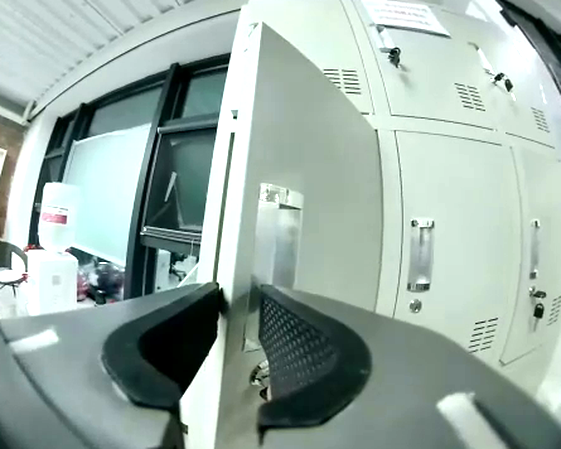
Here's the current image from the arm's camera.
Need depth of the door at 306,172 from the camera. 14.2 centimeters
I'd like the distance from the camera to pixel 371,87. 29.1 centimeters
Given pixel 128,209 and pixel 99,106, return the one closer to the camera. pixel 128,209
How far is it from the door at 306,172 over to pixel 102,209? 194.6 centimeters
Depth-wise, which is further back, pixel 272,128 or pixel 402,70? pixel 402,70
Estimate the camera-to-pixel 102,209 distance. 125.3 centimeters
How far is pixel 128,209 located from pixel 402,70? 172.9 centimeters
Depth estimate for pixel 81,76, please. 101.7 centimeters
